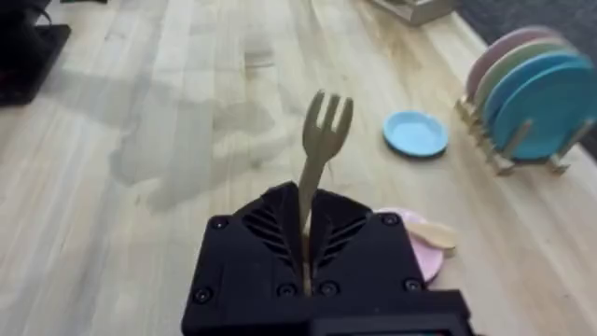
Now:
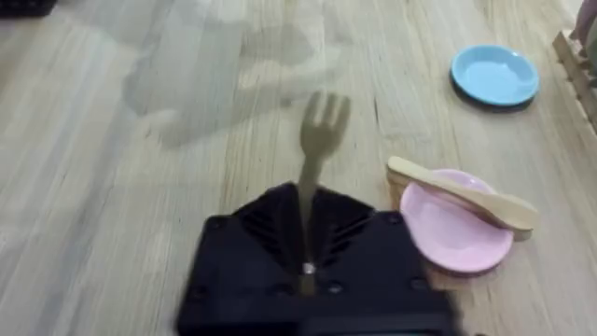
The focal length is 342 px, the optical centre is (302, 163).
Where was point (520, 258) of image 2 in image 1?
[450, 270]
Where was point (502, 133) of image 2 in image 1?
[426, 176]
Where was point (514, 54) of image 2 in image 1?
[427, 116]
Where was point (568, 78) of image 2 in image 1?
[468, 132]
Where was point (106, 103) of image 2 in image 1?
[96, 177]
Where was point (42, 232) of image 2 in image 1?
[45, 298]
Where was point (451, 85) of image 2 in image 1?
[384, 142]
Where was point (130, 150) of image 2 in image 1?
[122, 217]
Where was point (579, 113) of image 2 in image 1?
[479, 157]
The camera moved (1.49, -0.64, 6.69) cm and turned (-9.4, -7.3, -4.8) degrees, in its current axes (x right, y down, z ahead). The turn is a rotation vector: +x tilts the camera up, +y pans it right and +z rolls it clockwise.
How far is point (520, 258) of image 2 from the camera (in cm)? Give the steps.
In image 1: (450, 270)
Lens distortion: small
With the camera's turn undone = (450, 270) rotated by (9.4, 7.3, 4.8) degrees = (490, 230)
Shift in x = 490 − 520 = -30 px
Pixels from centre = 490 − 302 = 188 px
Depth = (focal length × move right − pixels from centre × move ahead) / shift = (342 × 1.49 − 188 × 6.69) / (-30) = (509.58 − 1257.72) / (-30) = -748.14 / (-30) = 24.9 cm
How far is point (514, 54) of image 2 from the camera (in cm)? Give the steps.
In image 1: (427, 116)
Lens distortion: small
With the camera's turn undone = (427, 116) rotated by (9.4, 7.3, 4.8) degrees = (491, 66)
Shift in x = 491 − 514 = -23 px
Pixels from centre = 491 − 302 = 189 px
Depth = (focal length × move right − pixels from centre × move ahead) / shift = (342 × 1.49 − 189 × 6.69) / (-23) = (509.58 − 1264.41) / (-23) = -754.83 / (-23) = 32.8 cm
